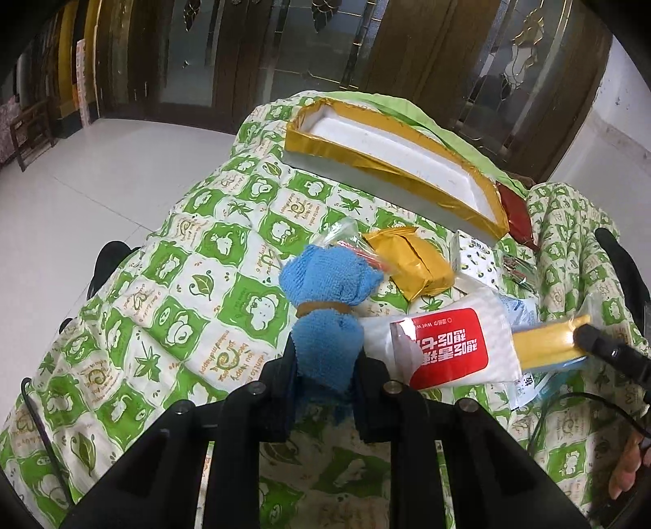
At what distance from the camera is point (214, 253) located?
182 millimetres

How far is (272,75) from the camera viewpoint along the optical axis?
920 millimetres

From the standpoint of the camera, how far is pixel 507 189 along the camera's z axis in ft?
1.281

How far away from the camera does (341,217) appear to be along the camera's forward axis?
23.3cm

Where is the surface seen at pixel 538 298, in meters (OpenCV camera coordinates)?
(0.291, 0.033, 0.245)

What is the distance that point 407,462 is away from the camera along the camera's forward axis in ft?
0.148

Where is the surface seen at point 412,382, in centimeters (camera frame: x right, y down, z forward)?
(4.7, 5.8, 11.9)

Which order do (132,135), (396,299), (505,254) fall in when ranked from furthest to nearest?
1. (132,135)
2. (505,254)
3. (396,299)

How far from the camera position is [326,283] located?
4.30 inches

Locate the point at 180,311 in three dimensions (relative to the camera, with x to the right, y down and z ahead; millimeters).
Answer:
(-100, 26, 152)

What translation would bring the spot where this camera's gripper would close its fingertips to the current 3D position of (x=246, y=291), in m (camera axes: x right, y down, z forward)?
(-0.053, -0.023, 0.034)

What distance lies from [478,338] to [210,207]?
0.235 m

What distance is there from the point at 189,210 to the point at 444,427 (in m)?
0.251

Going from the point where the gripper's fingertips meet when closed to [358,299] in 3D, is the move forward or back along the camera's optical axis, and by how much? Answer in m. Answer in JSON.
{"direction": "back", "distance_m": 0.018}

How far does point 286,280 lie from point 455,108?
1.154 meters

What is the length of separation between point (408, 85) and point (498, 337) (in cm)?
110.5

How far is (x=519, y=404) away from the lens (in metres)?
0.154

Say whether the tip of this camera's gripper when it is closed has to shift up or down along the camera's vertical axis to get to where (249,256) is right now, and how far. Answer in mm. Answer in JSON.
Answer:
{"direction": "up", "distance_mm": 48}

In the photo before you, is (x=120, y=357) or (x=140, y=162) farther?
(x=140, y=162)

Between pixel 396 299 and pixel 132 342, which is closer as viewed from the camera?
pixel 132 342

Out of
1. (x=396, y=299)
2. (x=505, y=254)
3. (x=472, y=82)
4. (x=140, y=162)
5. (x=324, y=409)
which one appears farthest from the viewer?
(x=140, y=162)

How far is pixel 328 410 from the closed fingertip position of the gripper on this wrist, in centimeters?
4.7

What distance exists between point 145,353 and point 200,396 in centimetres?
4.9

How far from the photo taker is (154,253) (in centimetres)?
18.5

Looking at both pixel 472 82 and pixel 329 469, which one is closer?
pixel 329 469

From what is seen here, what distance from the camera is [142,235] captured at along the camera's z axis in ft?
2.255

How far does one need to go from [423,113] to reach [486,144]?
706 mm
